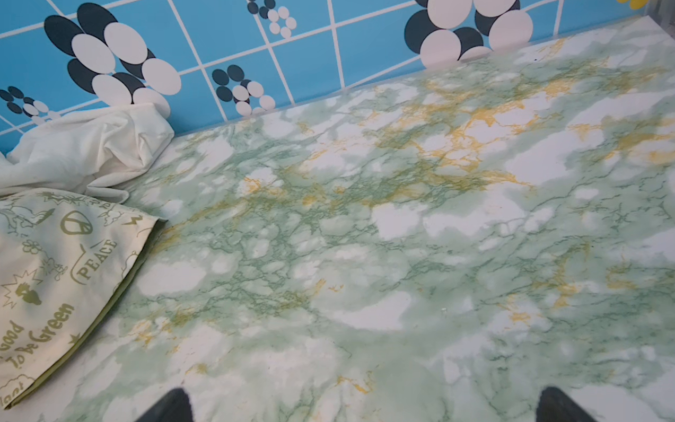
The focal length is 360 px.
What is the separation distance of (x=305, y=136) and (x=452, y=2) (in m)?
0.240

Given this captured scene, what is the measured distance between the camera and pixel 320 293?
1.023 feet

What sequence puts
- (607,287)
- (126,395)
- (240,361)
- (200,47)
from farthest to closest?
(200,47) > (126,395) > (240,361) > (607,287)

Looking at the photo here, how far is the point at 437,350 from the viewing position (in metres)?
0.251

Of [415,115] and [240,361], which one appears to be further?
[415,115]

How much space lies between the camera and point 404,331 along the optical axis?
0.267 metres

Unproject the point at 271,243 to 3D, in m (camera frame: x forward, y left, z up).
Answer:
(0.367, 0.064, -0.030)

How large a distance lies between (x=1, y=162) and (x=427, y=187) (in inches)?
19.99

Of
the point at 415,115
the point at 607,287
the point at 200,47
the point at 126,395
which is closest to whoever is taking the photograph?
the point at 607,287

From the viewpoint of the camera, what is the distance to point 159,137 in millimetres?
547

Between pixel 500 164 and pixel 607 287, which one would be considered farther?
pixel 500 164

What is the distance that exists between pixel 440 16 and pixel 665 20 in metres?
0.259

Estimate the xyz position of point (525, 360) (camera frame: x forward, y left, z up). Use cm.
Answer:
(22.7, -12.4, -9.2)

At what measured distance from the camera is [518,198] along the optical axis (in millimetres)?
298

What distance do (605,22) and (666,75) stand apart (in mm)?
144

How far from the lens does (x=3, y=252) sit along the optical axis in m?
0.315

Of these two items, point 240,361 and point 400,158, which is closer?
point 240,361

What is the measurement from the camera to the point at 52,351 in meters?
0.347

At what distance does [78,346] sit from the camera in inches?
14.49

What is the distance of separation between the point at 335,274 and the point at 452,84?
26.2cm

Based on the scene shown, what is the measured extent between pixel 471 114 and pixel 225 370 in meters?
0.333

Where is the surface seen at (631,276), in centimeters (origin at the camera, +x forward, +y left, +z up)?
(23.3, -20.3, -4.2)

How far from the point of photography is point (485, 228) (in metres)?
0.293
